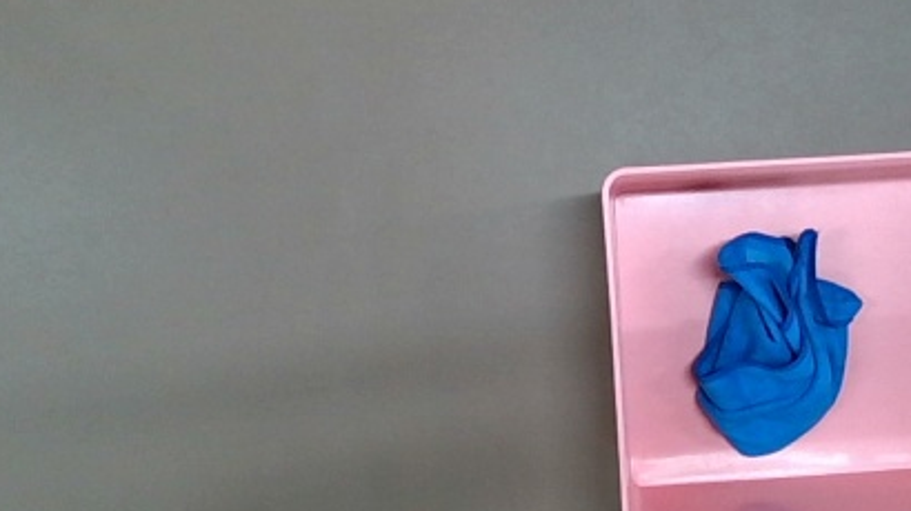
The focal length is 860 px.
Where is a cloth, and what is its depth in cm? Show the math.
Location: (767, 369)
Endpoints: (750, 453), (800, 234)
Span in pixels = sqrt((800 - 750)**2 + (453 - 234)**2) = 225 px
Real span ~ 15.9 cm
Distance = focal length * real span / span in pixels = 860 * 15.9 / 225 = 60.8 cm
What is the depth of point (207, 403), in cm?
63.1
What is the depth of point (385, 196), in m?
0.61
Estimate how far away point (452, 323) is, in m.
0.62
